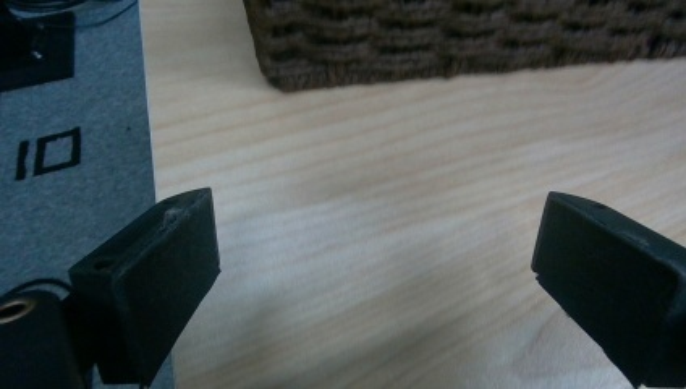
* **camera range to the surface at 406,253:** 12.6 centimeters
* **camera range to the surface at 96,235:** 77.4 centimeters
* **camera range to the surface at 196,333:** 11.2 centimeters
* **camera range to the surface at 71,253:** 75.4 centimeters
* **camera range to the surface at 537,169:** 14.4 centimeters
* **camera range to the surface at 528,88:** 16.7 centimeters
